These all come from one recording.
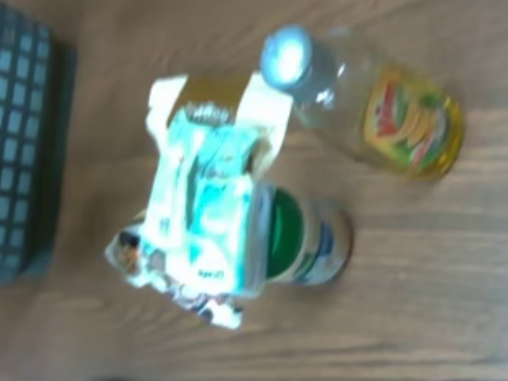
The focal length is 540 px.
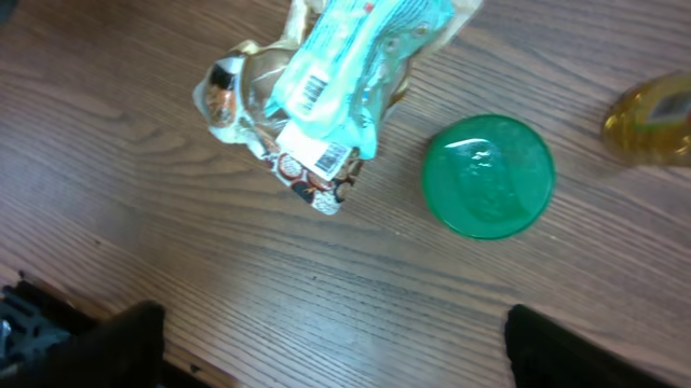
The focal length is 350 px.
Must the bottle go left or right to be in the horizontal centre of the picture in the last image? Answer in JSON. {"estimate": "left"}
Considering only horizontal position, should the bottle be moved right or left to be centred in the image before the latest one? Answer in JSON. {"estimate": "left"}
